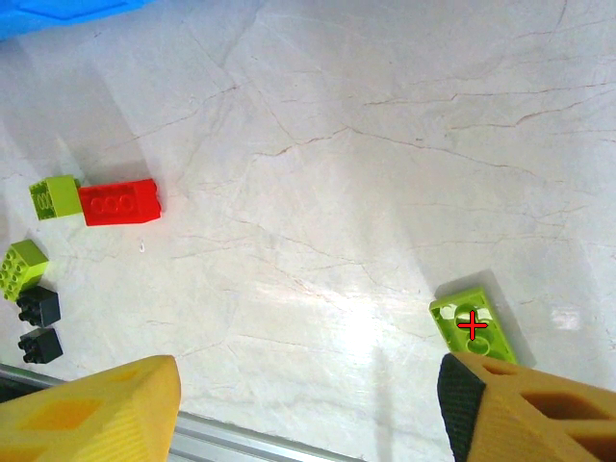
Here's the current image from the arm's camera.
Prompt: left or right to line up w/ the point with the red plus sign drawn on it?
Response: right

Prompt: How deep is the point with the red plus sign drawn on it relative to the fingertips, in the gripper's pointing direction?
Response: 10.6 centimeters

